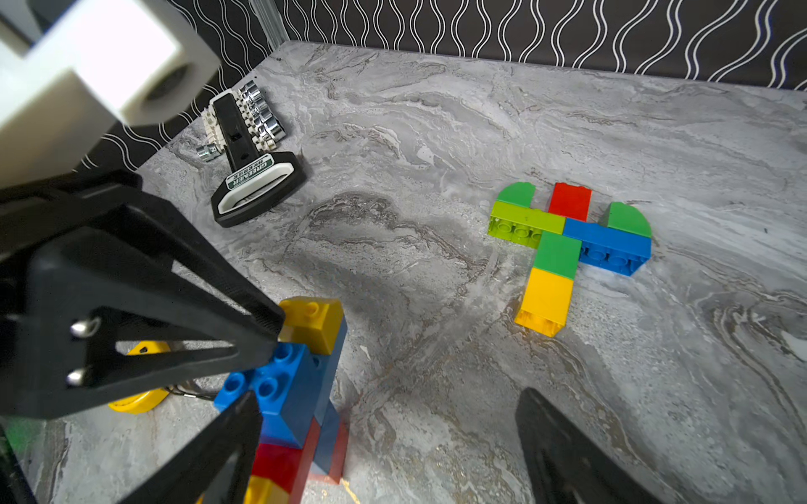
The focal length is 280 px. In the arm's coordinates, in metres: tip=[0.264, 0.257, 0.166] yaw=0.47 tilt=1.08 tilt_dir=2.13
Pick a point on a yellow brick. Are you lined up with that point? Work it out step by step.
Yellow brick: pixel (547, 295)
Where the gripper would land, going straight down: (426, 437)
Error right in the image ≈ 0.107 m
Error up in the image ≈ 0.089 m
Image right, in the arm's axes = (cos(yaw), sin(yaw)) = (cos(0.47), sin(0.47)) = (0.892, 0.453)
Image up, in the arm's axes = (-sin(yaw), cos(yaw)) = (-0.453, 0.892)
Move = error right × image right + error up × image up = 0.107 × (0.892, 0.453) + 0.089 × (-0.453, 0.892) = (0.055, 0.128) m
Goal = tip + move = (0.264, 0.257) + (0.055, 0.128) = (0.319, 0.385) m
Length of the move = √(0.055² + 0.128²) = 0.139 m
Lined up (within 0.02 m)? 0.139 ≥ 0.02, so no
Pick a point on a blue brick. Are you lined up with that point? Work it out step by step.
Blue brick: pixel (615, 250)
Where the gripper would land, going straight down: (426, 437)
Error right in the image ≈ 0.174 m
Error up in the image ≈ 0.126 m
Image right, in the arm's axes = (cos(yaw), sin(yaw)) = (cos(0.47), sin(0.47)) = (0.892, 0.453)
Image up, in the arm's axes = (-sin(yaw), cos(yaw)) = (-0.453, 0.892)
Move = error right × image right + error up × image up = 0.174 × (0.892, 0.453) + 0.126 × (-0.453, 0.892) = (0.098, 0.191) m
Goal = tip + move = (0.264, 0.257) + (0.098, 0.191) = (0.362, 0.448) m
Length of the move = √(0.098² + 0.191²) = 0.215 m
Lined up (within 0.02 m)? 0.215 ≥ 0.02, so no
